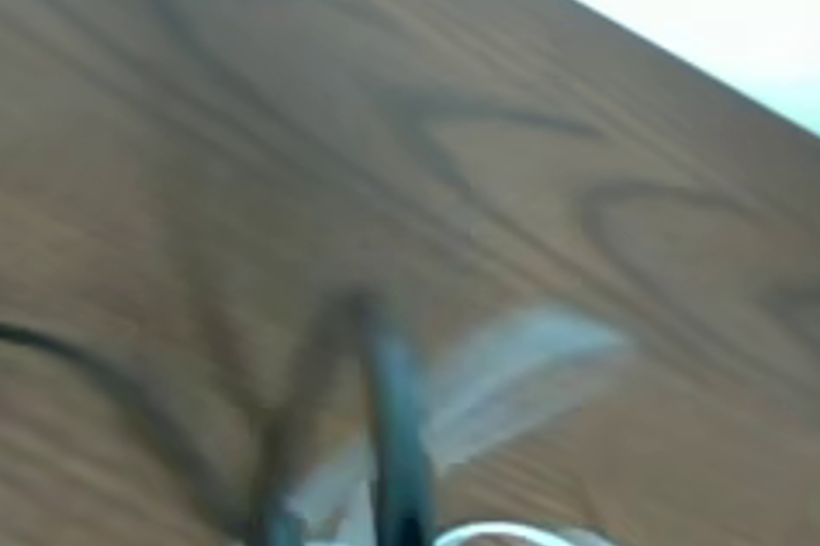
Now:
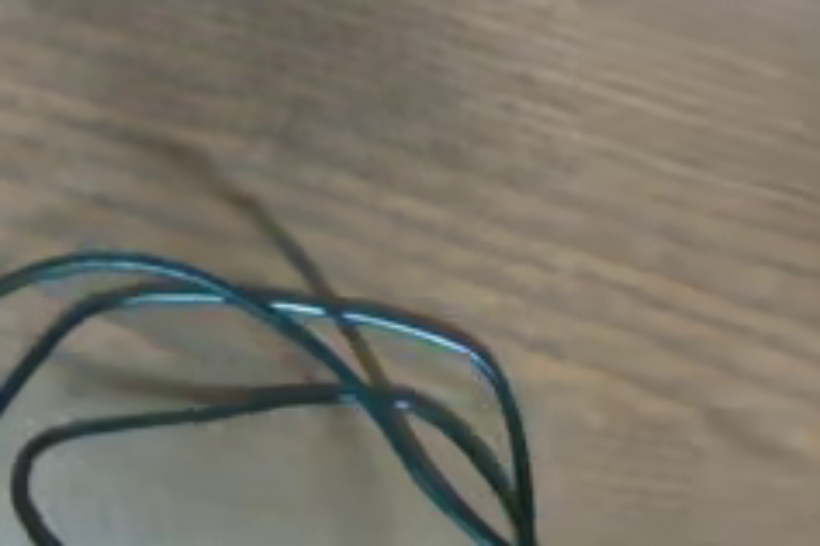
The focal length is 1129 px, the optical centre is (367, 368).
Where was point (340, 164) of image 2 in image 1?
[29, 423]
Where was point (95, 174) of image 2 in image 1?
out of view
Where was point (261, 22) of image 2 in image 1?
out of view
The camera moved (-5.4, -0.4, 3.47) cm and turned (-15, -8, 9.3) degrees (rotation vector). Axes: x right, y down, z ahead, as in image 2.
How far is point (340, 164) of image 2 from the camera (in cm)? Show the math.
Same point in image 1: (29, 423)
Lens distortion: small
With the camera's turn undone = (29, 423) rotated by (15, 8, -9.3) degrees = (180, 169)
Shift in x = 180 − 340 = -160 px
Pixels from centre = 180 − 367 = -187 px
Depth = (focal length × move right − pixels from centre × move ahead) ÷ shift = (1129 × (-5.4) − (-187) × 3.47) ÷ (-160) = (-6096.6 − (-648.89)) ÷ (-160) = -5447.71 ÷ (-160) = 34.0 cm
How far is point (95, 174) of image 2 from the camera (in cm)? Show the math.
Same point in image 1: out of view, so can't triangulate
Depth by eye ≈ 32.2 cm
